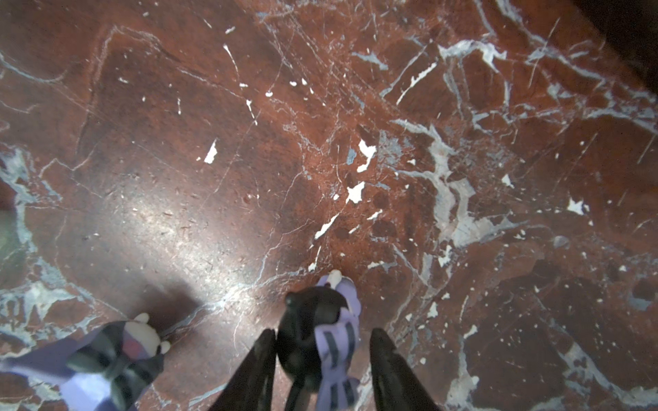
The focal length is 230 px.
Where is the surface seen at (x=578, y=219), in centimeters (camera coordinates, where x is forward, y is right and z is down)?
(14.7, 16.4, 0.7)

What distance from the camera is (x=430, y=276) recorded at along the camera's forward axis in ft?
0.46

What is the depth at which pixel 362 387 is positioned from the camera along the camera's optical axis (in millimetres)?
139

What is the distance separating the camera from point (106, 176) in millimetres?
124

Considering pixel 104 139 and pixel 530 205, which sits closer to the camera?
pixel 104 139

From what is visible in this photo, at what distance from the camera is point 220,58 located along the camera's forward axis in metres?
0.13

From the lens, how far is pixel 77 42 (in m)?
0.12

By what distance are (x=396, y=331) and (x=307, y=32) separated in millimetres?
171

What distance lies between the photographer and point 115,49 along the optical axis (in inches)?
4.83

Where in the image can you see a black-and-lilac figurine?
(306, 320)

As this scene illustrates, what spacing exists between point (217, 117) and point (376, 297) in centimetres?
13.3

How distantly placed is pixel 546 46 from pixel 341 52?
126 millimetres

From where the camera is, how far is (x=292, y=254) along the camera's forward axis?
0.438 feet

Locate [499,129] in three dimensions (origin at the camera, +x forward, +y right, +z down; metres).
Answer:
(0.141, 0.109, -0.044)

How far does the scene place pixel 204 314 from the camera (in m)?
0.13

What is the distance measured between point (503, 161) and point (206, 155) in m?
0.18
